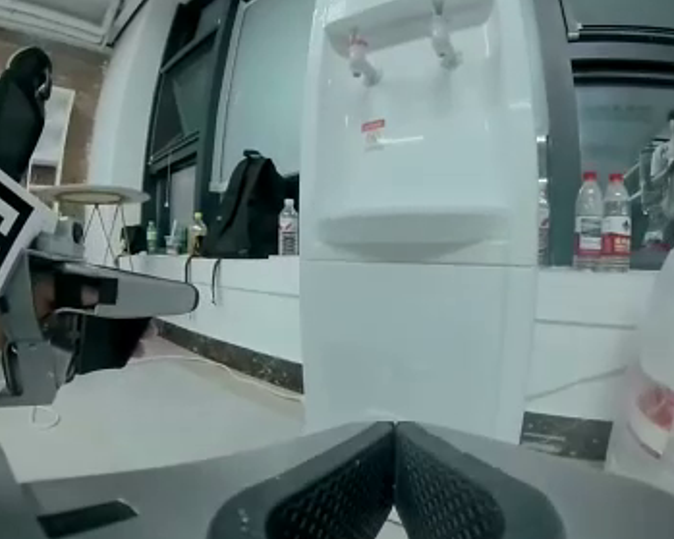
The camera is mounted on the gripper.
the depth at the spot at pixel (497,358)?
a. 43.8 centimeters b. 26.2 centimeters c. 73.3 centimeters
b
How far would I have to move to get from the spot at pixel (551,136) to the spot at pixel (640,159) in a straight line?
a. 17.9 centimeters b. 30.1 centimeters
b
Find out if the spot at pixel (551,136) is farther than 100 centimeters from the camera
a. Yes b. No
b
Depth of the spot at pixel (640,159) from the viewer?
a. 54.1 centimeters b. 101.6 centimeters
a
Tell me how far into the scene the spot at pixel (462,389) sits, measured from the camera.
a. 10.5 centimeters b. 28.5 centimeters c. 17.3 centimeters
b
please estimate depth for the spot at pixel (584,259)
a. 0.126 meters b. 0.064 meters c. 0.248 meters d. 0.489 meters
d
